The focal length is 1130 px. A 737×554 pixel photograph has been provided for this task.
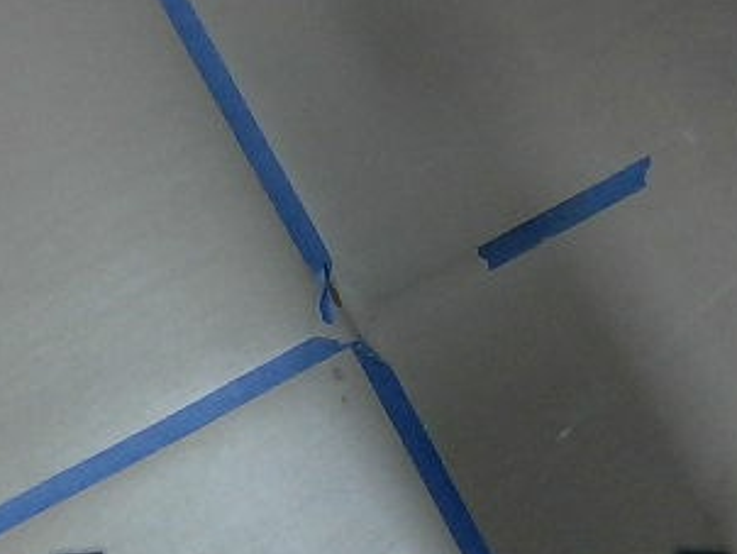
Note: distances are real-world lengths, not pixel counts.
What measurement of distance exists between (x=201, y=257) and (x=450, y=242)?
9.7cm

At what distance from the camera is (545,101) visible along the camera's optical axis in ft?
1.425

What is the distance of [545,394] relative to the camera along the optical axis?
448mm

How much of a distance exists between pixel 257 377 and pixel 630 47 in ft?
0.632

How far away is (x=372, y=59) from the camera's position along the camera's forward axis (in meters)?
0.431

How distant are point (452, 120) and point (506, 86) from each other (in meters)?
0.024

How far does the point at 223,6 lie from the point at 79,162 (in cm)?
8.3

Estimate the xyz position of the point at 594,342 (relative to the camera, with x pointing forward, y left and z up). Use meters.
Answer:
(0.446, -0.087, -0.025)

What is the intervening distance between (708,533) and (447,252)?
0.489ft

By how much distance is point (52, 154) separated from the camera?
433 millimetres

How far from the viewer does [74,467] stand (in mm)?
449

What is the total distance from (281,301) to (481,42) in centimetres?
12.7

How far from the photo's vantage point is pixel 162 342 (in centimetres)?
44.3

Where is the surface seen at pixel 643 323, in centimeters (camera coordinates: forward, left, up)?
(44.6, -10.6, -1.7)

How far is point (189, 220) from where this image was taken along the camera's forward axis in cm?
43.7

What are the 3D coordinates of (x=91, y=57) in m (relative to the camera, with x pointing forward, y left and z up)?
(0.429, 0.108, 0.085)

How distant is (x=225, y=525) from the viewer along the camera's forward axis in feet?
1.485

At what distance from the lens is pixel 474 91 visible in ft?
1.421
